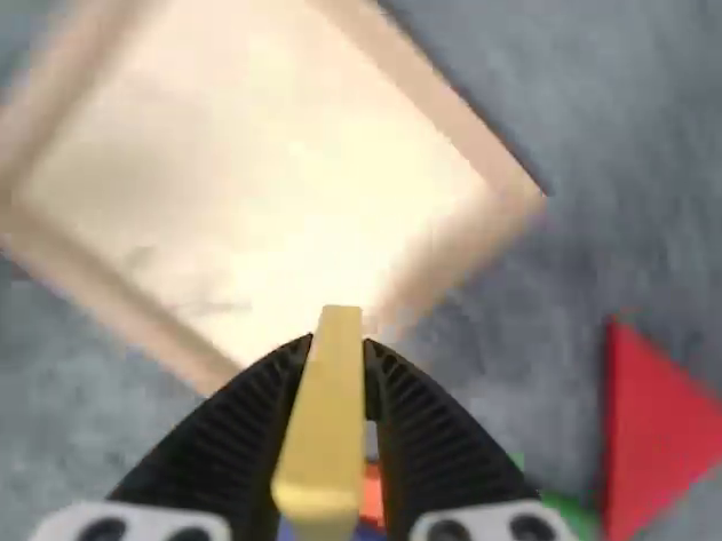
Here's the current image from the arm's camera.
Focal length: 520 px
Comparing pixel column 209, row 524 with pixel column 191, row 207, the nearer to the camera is pixel column 209, row 524.
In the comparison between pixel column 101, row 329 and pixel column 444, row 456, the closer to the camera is pixel column 444, row 456.
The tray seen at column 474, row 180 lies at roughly 6.1 in from the camera.
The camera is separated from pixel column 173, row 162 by 6.0 in.
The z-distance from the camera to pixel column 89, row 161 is 6.0 in.
